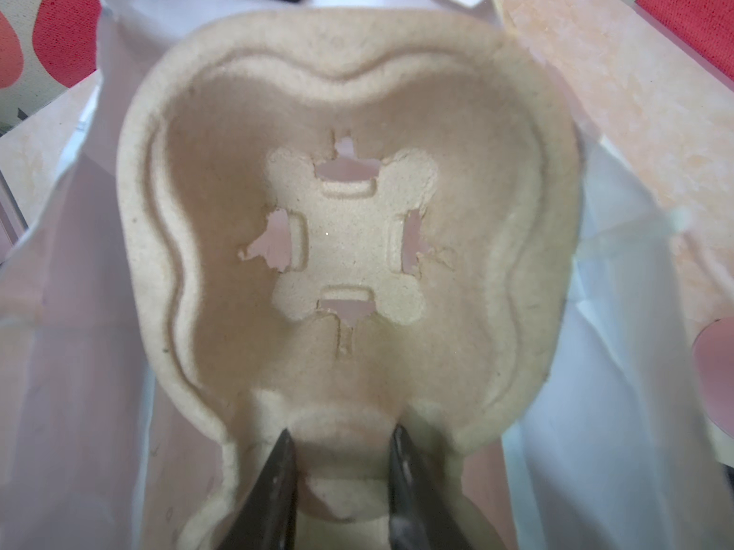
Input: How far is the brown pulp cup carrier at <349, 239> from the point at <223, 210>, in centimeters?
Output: 4.5 cm
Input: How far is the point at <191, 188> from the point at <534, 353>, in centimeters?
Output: 9.7 cm
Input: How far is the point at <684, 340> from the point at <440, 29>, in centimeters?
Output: 38.9 cm
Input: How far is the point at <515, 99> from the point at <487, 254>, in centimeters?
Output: 3.5 cm
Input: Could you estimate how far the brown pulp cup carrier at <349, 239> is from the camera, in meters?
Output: 0.118 m
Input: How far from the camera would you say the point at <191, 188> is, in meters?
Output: 0.081 m
